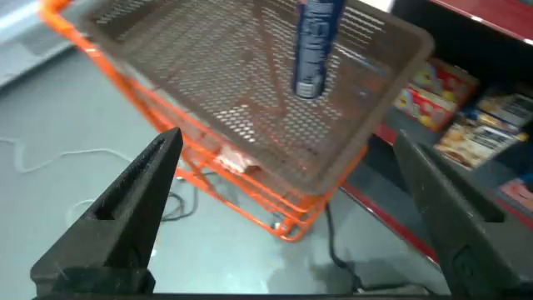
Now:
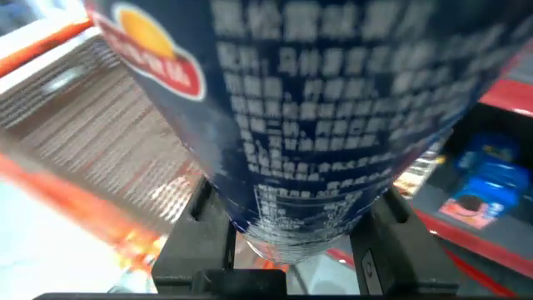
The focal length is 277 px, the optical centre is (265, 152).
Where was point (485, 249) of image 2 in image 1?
out of view
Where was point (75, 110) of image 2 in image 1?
[174, 32]
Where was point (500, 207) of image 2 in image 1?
out of view
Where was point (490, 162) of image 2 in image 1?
out of view
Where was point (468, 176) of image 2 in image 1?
out of view
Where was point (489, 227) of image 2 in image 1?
out of view
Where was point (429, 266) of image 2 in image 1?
on the gripper
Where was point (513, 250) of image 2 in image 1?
out of view
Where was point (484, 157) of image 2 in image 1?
out of view
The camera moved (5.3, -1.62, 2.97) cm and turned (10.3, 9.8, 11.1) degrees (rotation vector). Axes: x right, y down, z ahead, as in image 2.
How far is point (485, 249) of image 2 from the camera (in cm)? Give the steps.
Match in image 1: out of view, so can't triangulate
Estimated depth ≈ 73.9 cm
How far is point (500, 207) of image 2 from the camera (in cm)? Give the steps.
Match in image 1: out of view, so can't triangulate
Estimated depth ≈ 62.4 cm
